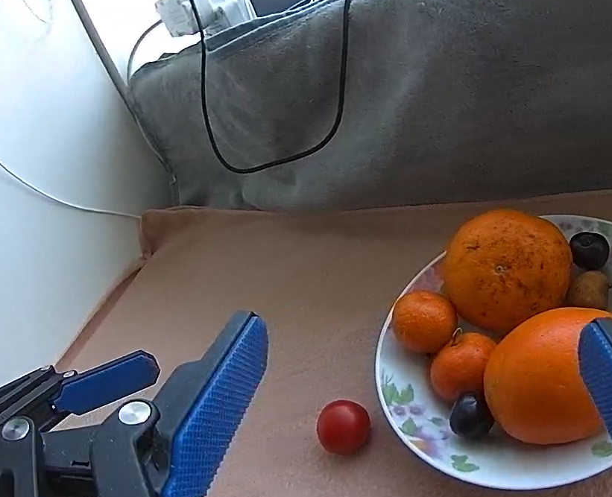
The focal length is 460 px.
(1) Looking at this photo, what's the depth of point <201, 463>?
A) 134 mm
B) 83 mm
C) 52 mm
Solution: B
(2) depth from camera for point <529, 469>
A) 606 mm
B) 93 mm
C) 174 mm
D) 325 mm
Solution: C
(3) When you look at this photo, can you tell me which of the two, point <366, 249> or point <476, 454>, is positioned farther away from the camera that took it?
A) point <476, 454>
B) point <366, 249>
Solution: B
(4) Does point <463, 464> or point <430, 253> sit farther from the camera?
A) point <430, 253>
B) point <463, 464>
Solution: A
